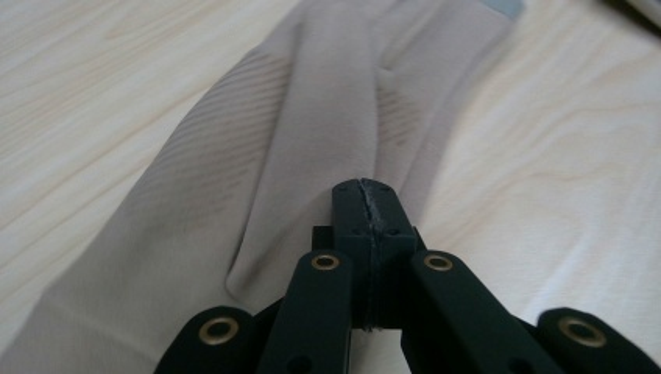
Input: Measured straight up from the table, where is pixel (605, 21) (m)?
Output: About 0.000 m.
